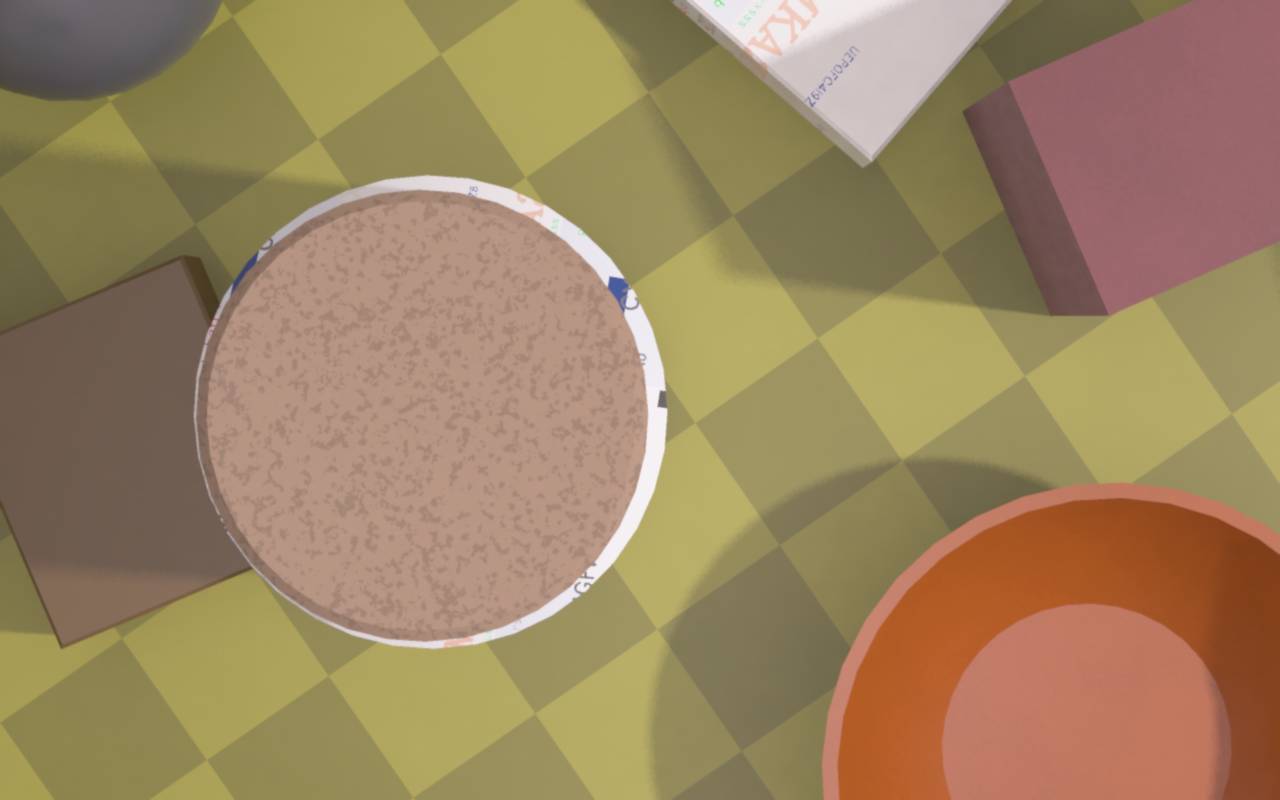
Q: Of the spot at pixel <263, 364> and the box at pixel <112, 451>, which is a longer way from the camera?
A: The box at pixel <112, 451>.
Q: Which has more distance from the camera: the spot at pixel <685, 774> or the spot at pixel <204, 422>?
A: The spot at pixel <685, 774>.
Q: Which has the lower depth value, the jar at pixel <430, 412> or the spot at pixel <1030, 741>?
A: The jar at pixel <430, 412>.
Q: how far away is the spot at pixel <47, 567> from the camera in this shot
Use millimetres. A rough figure will do. Say it as you would aloud.
A: Five hundred fifty-six millimetres.
Q: Report the depth value at the spot at pixel <377, 220>. Use millimetres. A rough figure will do. Say it as you would aloud.
A: Four hundred forty-eight millimetres.
